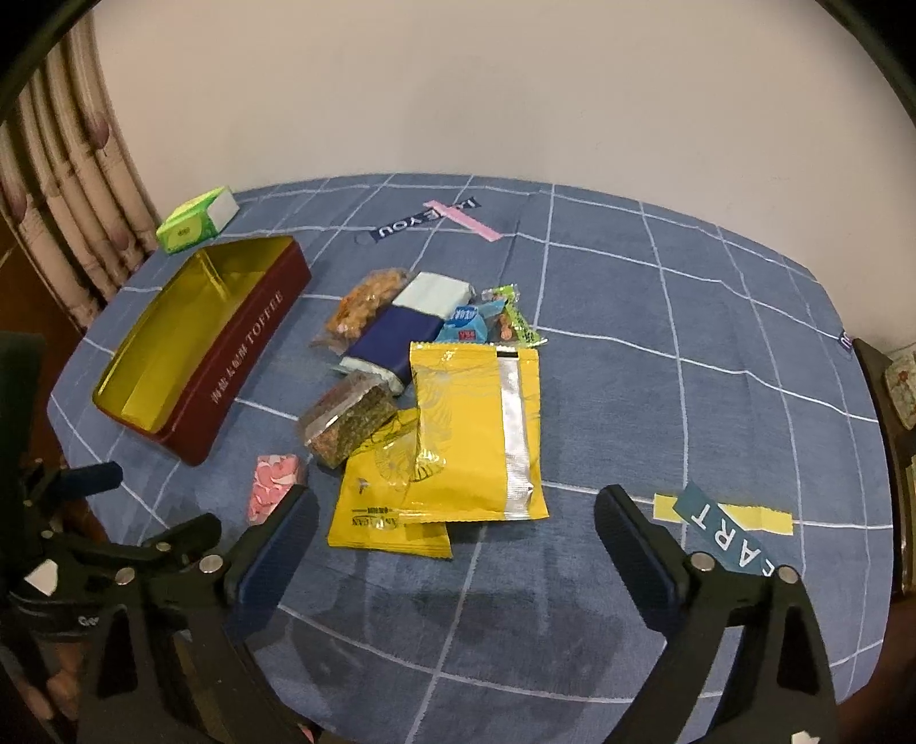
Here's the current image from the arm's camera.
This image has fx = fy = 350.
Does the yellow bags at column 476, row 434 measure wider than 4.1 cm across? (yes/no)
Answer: yes
